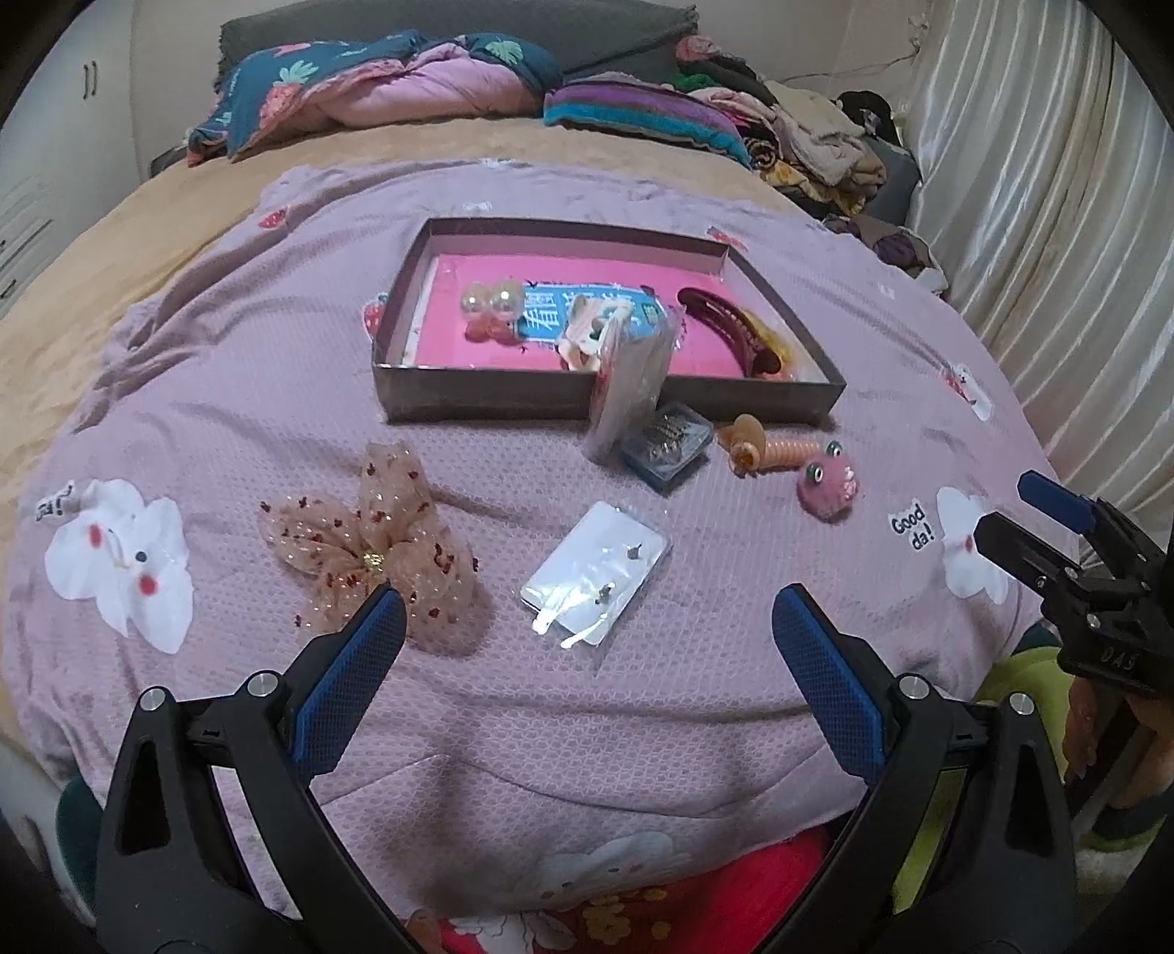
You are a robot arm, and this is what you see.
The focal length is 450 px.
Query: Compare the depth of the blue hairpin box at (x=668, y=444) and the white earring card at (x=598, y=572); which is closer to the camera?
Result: the white earring card
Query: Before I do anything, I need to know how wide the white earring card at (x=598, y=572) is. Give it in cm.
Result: 4.1 cm
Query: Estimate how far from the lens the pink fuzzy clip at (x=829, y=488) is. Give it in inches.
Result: 9.5 in
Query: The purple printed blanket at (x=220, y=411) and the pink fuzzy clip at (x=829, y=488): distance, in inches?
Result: 14.9 in
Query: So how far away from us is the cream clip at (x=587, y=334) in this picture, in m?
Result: 0.275 m
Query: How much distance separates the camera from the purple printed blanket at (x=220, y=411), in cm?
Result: 21.2 cm
